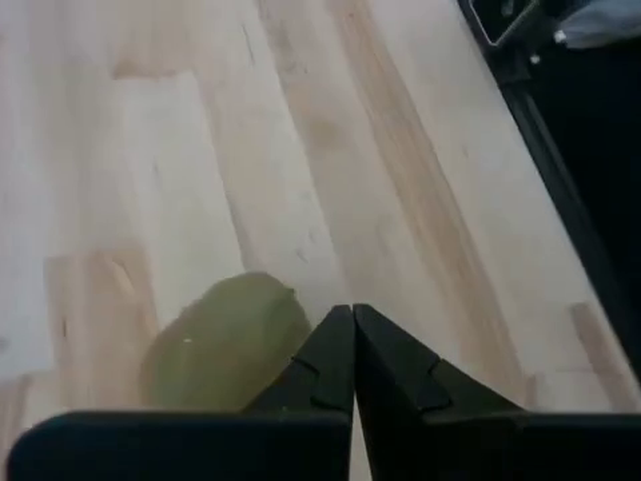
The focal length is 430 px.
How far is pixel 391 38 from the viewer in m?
0.277

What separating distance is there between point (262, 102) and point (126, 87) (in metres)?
0.072

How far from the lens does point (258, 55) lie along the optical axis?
0.825 ft

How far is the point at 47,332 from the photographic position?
0.182 meters

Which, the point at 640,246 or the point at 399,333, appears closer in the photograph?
the point at 399,333

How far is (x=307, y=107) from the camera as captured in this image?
24.6 cm

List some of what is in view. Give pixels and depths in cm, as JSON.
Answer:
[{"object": "fruit", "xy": [226, 346], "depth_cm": 18.1}]

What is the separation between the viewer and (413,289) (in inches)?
8.76

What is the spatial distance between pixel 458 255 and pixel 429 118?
8.6 cm

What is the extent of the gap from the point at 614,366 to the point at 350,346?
21.9 centimetres

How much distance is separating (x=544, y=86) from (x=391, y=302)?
183mm

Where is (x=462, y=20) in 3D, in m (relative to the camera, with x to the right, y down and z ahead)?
(0.096, -0.149, 0.294)

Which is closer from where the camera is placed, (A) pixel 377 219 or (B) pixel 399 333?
(B) pixel 399 333

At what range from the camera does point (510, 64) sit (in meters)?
0.274

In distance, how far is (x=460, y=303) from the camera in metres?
0.225

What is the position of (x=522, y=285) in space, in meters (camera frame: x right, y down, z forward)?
(0.110, 0.024, 0.236)

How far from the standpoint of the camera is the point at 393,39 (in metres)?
0.277
